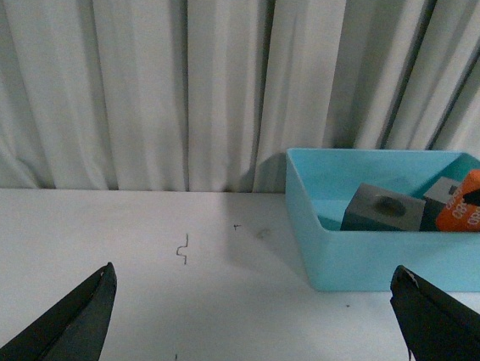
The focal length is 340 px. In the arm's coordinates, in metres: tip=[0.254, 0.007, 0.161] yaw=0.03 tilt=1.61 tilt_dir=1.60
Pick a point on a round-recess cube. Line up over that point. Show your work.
Round-recess cube: pixel (384, 210)
Where the gripper would land: below the picture
Offset right in the picture ≈ 0.227 m
Offset up in the picture ≈ 0.315 m
Picture right, in the arm's axes = (cos(yaw), sin(yaw)) = (cos(0.03), sin(0.03)) = (1.000, 0.030)
Picture up, in the arm's axes = (-sin(yaw), cos(yaw)) = (-0.030, 1.000)
Move = offset right × picture right + offset up × picture up = 0.227 × (1.000, 0.030) + 0.315 × (-0.030, 1.000) = (0.218, 0.322) m
Target = tip + move = (0.254, 0.007) + (0.218, 0.322) = (0.472, 0.329) m
Distance to move = √(0.218² + 0.322²) = 0.389 m
Lined up already (within 0.02 m)? 0.389 ≥ 0.02, so no
